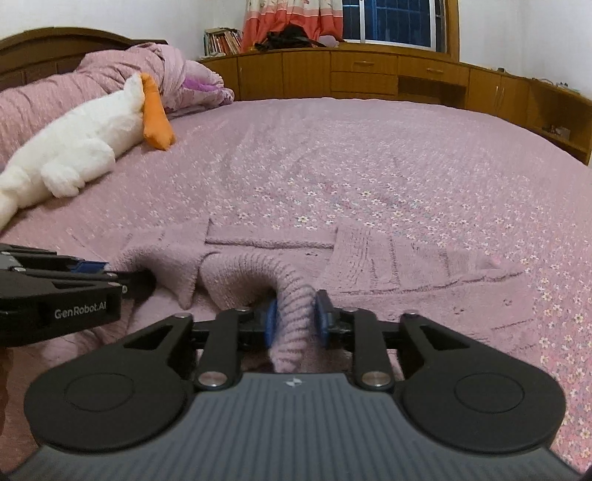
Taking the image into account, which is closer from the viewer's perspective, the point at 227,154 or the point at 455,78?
the point at 227,154

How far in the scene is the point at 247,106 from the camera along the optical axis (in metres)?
1.14

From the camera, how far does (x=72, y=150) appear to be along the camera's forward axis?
0.43m

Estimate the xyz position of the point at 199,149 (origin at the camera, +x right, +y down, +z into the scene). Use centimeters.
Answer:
(-22.0, -18.7, 58.4)

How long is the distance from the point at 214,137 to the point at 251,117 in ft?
0.74

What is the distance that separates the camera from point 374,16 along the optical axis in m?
1.97

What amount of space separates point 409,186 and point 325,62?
196.0 cm

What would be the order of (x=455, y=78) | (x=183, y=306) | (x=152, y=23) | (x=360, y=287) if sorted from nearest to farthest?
(x=183, y=306), (x=360, y=287), (x=152, y=23), (x=455, y=78)

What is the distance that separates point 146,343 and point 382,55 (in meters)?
2.31

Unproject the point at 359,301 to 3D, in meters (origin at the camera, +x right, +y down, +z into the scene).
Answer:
(0.045, 0.050, 0.192)

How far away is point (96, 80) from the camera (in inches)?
25.50

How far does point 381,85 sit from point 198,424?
2.29 metres

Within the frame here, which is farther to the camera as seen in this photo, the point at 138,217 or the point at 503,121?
the point at 503,121

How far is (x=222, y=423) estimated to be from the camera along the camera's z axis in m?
0.04

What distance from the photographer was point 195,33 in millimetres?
1928

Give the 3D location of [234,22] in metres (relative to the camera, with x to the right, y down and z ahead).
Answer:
(-0.595, -2.020, 2.052)

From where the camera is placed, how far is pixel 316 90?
1992mm

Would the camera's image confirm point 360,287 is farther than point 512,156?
No

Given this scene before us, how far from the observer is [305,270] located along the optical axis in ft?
0.76

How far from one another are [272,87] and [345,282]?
2204 mm

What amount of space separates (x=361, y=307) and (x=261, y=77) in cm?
227.2

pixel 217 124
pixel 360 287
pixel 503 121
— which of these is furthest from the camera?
pixel 503 121

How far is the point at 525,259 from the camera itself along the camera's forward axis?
0.716 ft
